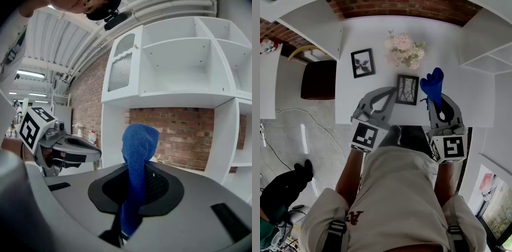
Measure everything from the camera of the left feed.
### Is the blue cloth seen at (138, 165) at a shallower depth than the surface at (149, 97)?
yes

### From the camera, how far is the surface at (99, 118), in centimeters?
Maybe 109.8 centimeters.

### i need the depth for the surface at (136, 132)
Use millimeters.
Somewhere near 112 millimeters.

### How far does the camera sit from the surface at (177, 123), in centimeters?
Its depth is about 46.3 centimeters.

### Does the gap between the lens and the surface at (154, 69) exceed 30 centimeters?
yes

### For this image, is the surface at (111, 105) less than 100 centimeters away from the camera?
yes

